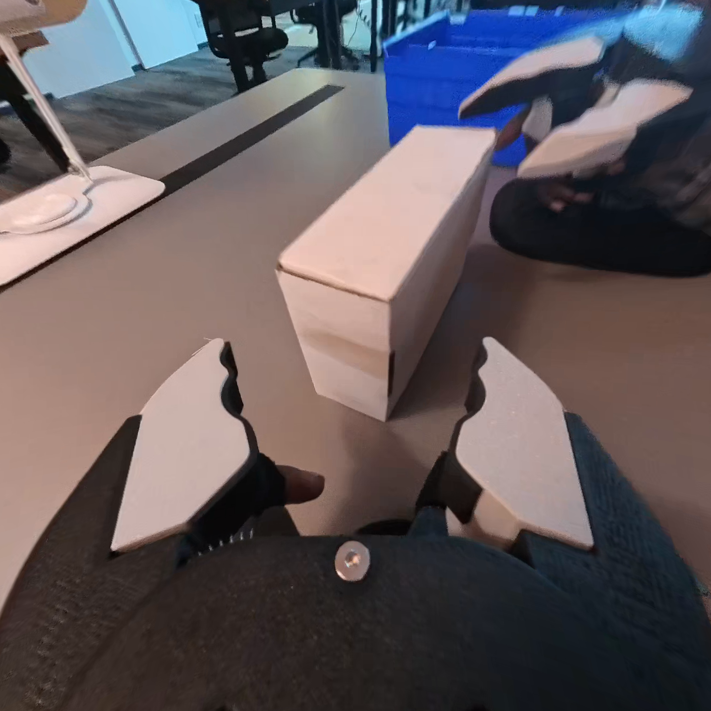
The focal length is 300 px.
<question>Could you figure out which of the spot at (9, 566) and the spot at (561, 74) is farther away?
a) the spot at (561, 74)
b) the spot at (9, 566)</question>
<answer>a)</answer>
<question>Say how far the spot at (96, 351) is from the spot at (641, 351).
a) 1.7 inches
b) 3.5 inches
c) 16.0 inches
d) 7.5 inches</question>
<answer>c)</answer>
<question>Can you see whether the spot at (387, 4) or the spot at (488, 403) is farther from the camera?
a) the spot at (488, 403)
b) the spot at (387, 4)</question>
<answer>b)</answer>
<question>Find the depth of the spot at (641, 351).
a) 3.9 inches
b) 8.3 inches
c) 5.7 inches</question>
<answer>b)</answer>
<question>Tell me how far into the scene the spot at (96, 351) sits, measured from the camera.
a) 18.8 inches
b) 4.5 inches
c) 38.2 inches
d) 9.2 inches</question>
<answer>d)</answer>
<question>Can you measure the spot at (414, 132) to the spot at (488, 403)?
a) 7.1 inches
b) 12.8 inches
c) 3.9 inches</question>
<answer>a)</answer>
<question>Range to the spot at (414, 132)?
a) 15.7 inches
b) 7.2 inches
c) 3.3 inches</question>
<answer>b)</answer>
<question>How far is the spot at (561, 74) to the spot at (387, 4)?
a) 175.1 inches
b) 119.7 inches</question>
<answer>a)</answer>
